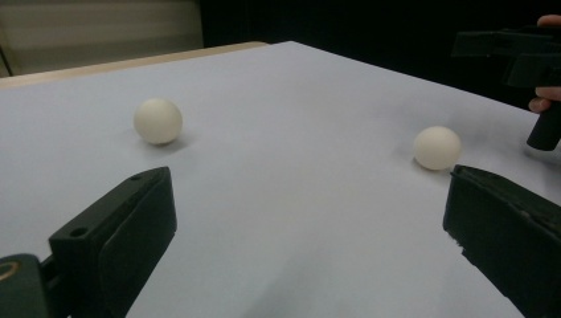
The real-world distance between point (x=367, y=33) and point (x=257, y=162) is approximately 0.826 metres.
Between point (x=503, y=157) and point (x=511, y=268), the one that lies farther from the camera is point (x=503, y=157).
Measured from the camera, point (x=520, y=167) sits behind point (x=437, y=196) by 0.057 metres.
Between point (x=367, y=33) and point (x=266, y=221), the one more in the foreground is point (x=266, y=221).
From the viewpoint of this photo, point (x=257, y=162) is 0.252 metres away.
